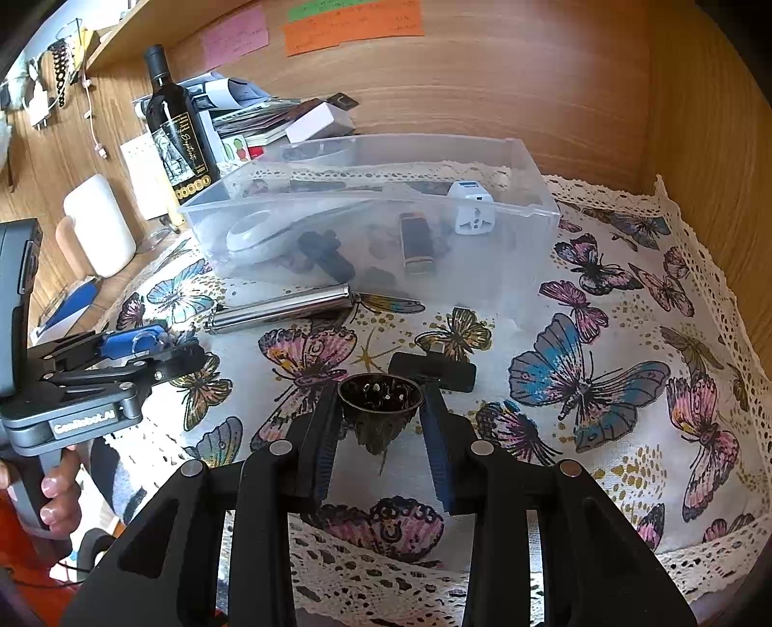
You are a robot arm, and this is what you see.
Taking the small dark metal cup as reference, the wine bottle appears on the left side in the photo.
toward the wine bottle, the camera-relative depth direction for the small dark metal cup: farther
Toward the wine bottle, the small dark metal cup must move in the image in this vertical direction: up.
